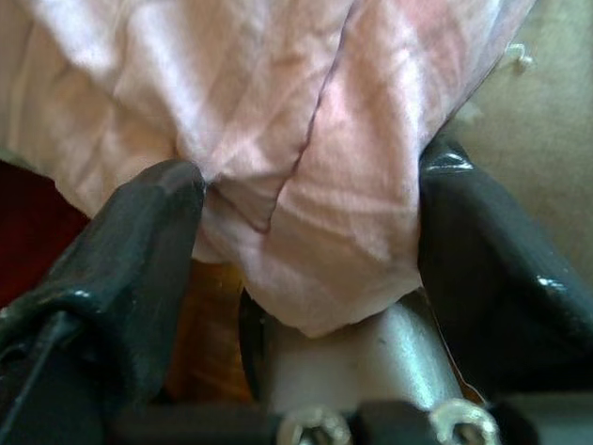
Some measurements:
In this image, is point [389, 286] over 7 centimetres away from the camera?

yes

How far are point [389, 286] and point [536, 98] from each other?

5.6 centimetres

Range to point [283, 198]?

9.0 centimetres

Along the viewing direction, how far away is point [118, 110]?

10.5 centimetres

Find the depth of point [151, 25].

9.2 centimetres

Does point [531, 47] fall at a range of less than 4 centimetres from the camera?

no

